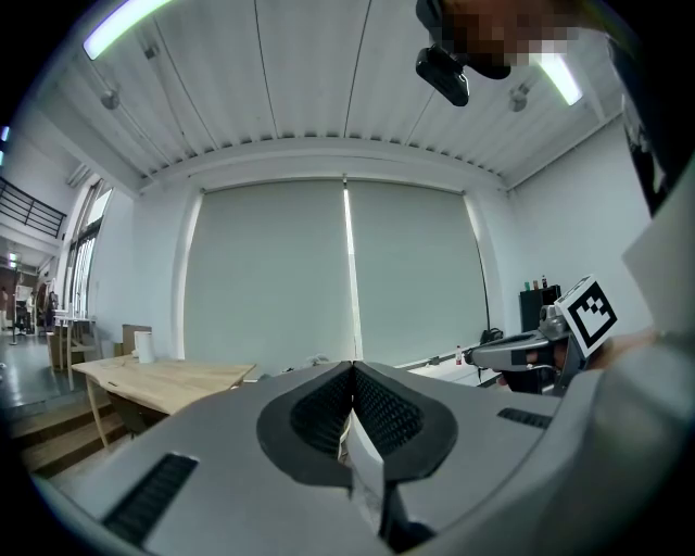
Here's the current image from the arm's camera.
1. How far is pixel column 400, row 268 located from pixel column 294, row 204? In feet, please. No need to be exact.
4 ft.
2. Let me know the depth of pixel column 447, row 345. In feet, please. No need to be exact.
5 ft.
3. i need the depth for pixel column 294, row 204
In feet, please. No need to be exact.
5 ft.
